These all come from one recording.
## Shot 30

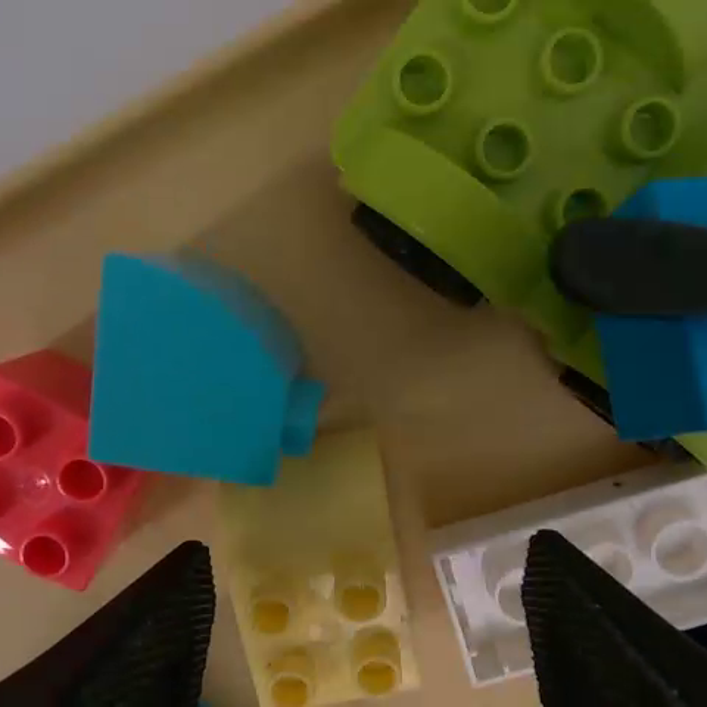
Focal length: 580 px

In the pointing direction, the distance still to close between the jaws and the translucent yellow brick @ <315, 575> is 0.9 cm.
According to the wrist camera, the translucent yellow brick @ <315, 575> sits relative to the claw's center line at 1.1 cm down.
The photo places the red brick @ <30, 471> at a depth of 10.3 cm.
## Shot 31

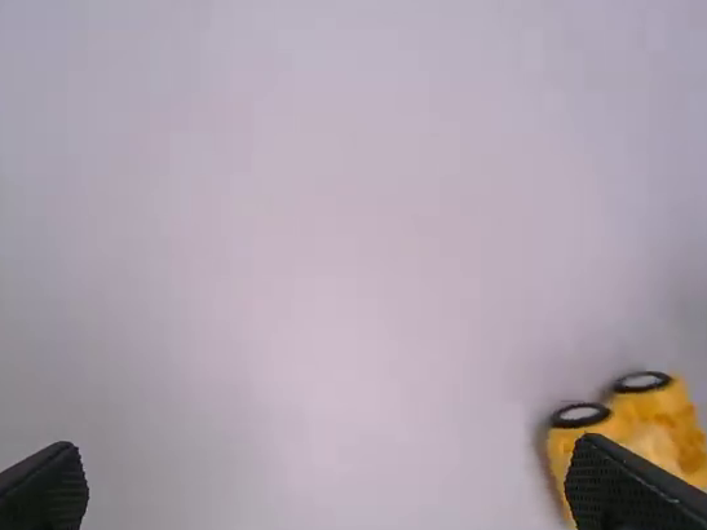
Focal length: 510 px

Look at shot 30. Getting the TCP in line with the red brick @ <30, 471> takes 6.1 cm to the left and 0.9 cm up.
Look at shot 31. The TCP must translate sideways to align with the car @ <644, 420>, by 16.1 cm to the right.
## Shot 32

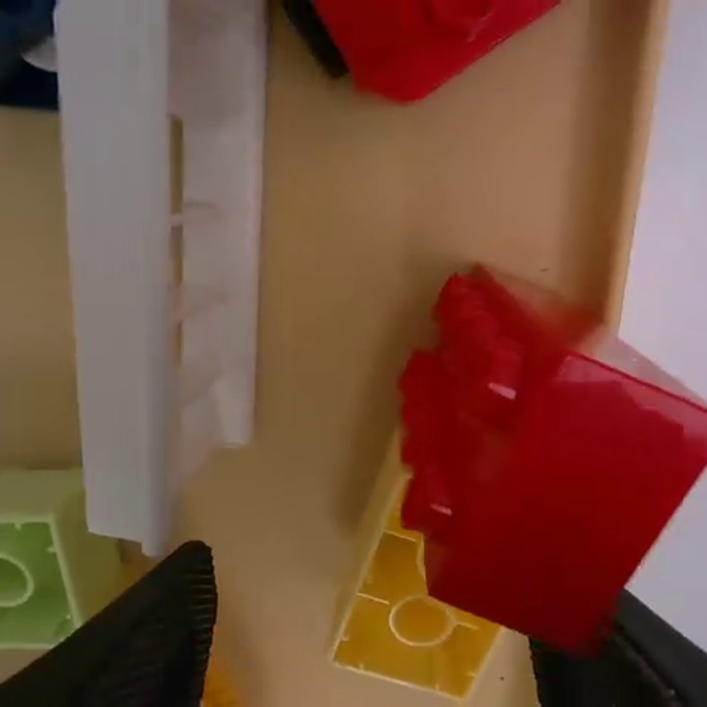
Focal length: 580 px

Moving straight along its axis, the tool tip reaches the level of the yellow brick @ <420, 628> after 1.2 cm.
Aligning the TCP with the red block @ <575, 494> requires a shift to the right.
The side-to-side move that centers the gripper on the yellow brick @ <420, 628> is 1.1 cm to the right.
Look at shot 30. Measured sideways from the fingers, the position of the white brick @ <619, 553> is 5.1 cm to the right.
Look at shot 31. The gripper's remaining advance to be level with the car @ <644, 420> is 12.7 cm.
